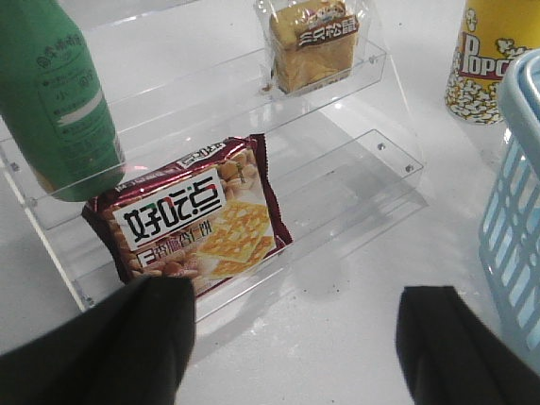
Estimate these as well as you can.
If one sentence says the popcorn cup is not left of centre and another says the popcorn cup is not right of centre, which sentence is wrong, the first or the second?
a: the first
b: the second
Answer: b
A caption banner slides in from one edge of the photo. From which edge, top or bottom, must it come to cover the green bottle located at column 53, row 104 before the dark brown snack packet located at column 198, row 219?
a: bottom
b: top
Answer: b
If the camera had to dodge the green bottle located at column 53, row 104, which way should it dodge, left or right?
a: right
b: left
Answer: a
After rotating the frame by 180°, which direction from the popcorn cup, right or left, would you look to find the green bottle located at column 53, row 104?
a: right
b: left
Answer: a
A rangefinder aimed at the green bottle located at column 53, row 104 accidentally measured the popcorn cup instead. Is the resulting reading for the green bottle located at column 53, row 104 too high or too low?
a: too low
b: too high
Answer: b
